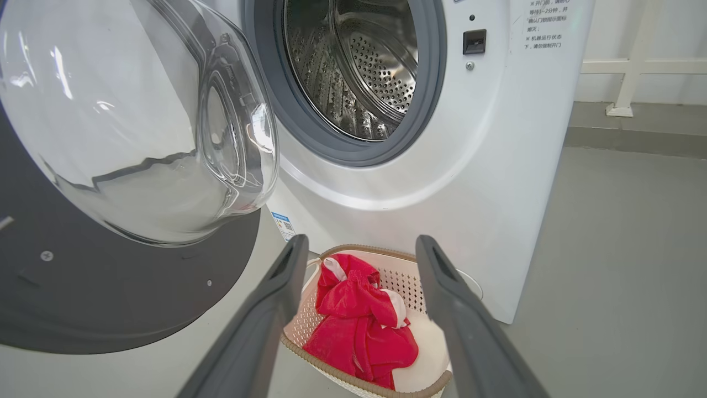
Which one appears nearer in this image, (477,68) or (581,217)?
(477,68)

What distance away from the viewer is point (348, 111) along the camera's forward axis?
2.203 ft

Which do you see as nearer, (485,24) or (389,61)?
(485,24)

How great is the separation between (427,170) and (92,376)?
826 mm

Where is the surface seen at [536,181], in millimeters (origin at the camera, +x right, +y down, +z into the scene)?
(205, -17, 301)

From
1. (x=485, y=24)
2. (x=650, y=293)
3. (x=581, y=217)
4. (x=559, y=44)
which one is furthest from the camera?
(x=581, y=217)

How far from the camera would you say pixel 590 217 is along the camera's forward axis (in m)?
0.644

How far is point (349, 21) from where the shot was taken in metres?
0.643

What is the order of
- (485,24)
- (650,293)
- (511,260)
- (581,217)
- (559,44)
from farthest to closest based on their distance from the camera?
(581,217) → (650,293) → (511,260) → (485,24) → (559,44)

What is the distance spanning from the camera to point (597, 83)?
88.9 centimetres

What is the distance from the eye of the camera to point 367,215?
1.640 ft

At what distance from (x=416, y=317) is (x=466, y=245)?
195 mm

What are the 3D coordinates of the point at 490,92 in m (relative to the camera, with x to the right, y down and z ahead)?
(0.147, -0.112, 0.288)

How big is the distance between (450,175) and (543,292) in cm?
35.8

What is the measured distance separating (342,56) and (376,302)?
0.574 meters

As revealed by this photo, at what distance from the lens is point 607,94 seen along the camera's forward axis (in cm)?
88.5

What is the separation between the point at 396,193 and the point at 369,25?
1.457 feet

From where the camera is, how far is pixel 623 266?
527mm

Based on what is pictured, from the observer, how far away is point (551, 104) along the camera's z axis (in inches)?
9.92

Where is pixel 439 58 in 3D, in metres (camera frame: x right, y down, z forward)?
(0.096, -0.154, 0.300)

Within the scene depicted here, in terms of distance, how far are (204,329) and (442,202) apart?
599mm

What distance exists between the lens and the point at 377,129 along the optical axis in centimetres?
68.8

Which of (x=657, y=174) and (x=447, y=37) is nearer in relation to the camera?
(x=447, y=37)
